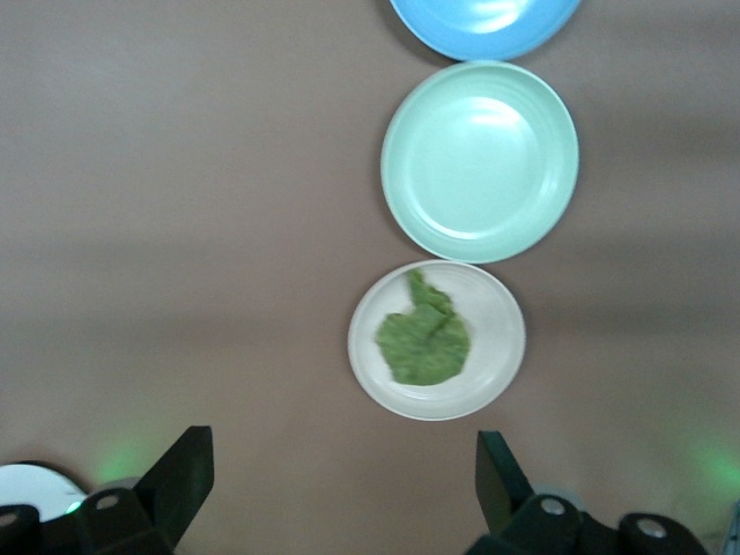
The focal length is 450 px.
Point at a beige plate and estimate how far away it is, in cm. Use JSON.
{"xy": [497, 340], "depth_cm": 52.6}
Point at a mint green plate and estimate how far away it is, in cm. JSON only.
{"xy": [480, 162], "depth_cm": 46.7}
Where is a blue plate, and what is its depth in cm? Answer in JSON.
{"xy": [486, 27], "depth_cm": 42.8}
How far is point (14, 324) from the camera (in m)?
0.521
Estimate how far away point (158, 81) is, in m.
0.446
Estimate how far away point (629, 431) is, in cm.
57.2
